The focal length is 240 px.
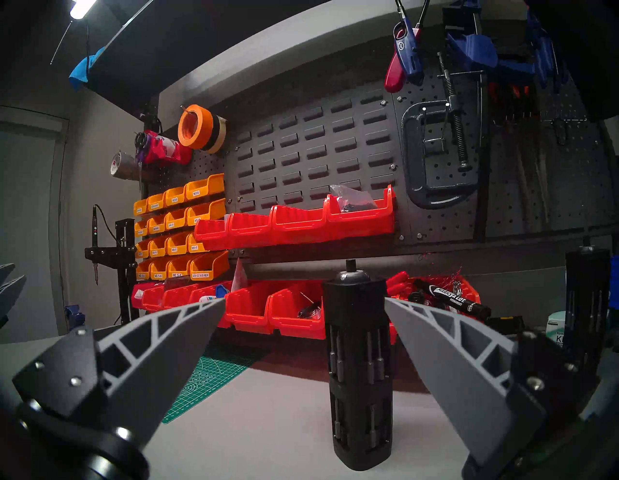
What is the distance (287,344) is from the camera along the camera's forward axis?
55.6 centimetres

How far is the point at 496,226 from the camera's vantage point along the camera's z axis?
405 millimetres

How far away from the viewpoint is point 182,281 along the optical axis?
0.611m

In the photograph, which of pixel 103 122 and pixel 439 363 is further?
pixel 103 122

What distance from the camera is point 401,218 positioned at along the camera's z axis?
48.1 centimetres

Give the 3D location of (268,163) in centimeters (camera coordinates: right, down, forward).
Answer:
(-10.0, -20.0, 62.3)

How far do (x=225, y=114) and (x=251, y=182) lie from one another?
0.834 feet

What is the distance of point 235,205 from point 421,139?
505mm

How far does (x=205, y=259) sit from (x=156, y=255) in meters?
0.187

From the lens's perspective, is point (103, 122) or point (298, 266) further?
point (103, 122)

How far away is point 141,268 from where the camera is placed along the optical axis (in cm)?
76.4

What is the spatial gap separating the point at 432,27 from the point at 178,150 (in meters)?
0.775

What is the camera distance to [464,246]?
429 millimetres

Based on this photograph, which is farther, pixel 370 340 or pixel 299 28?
pixel 299 28

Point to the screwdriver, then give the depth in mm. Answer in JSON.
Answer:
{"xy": [360, 369], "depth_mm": 204}

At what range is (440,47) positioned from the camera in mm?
435

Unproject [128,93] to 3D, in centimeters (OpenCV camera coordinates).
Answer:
(-69.9, -56.8, 78.1)

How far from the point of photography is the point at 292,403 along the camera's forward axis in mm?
332
